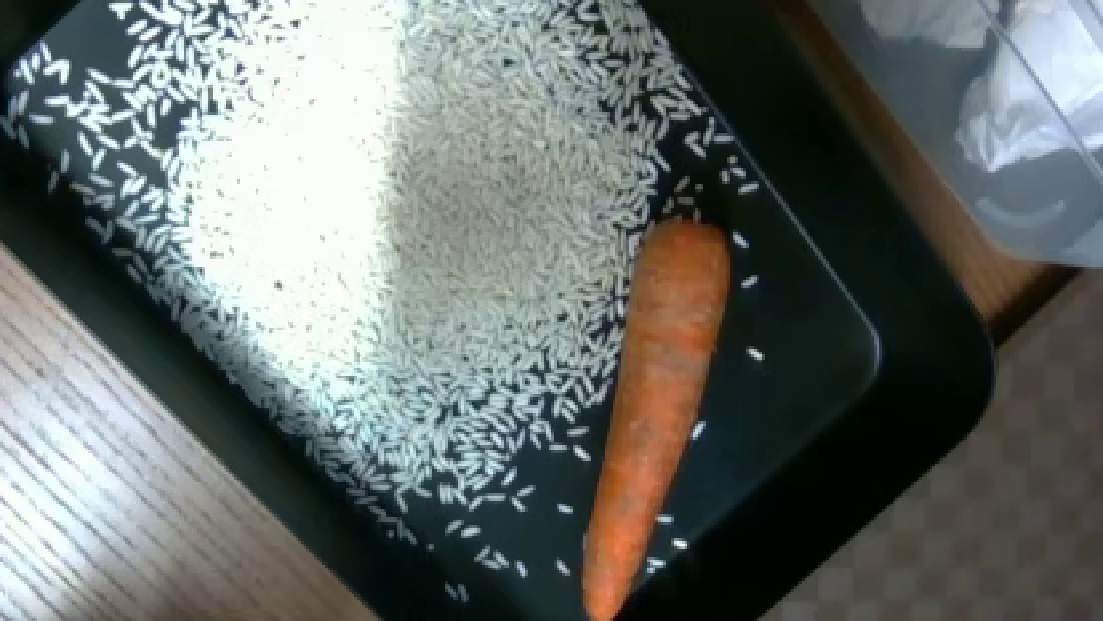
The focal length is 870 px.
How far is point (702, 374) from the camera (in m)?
0.257
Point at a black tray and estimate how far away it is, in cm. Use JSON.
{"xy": [840, 417], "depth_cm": 29.1}
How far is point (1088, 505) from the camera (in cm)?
31.2
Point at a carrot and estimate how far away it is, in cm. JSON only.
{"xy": [680, 291], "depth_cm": 24.8}
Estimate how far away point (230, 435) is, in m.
0.258
